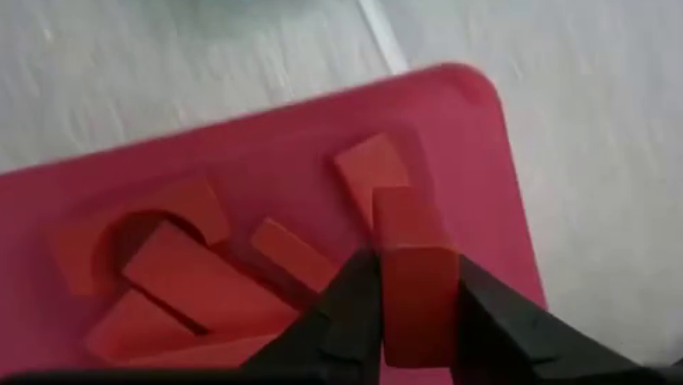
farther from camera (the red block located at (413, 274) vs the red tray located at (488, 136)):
the red tray
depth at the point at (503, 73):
23.4 centimeters
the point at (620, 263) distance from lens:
25.4 centimeters
